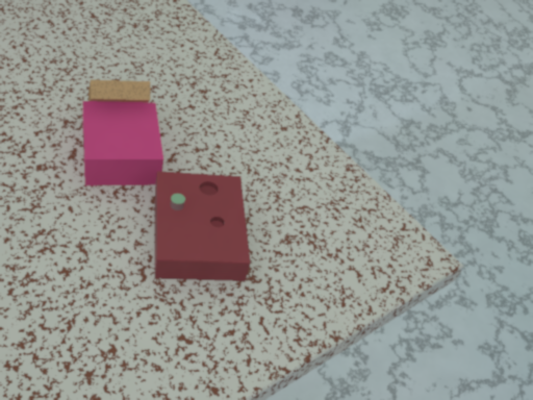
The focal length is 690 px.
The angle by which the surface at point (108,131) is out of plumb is 90 deg.
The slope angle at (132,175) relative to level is 90 deg.
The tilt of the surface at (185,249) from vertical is 90 deg.
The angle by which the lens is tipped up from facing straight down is 45 deg.
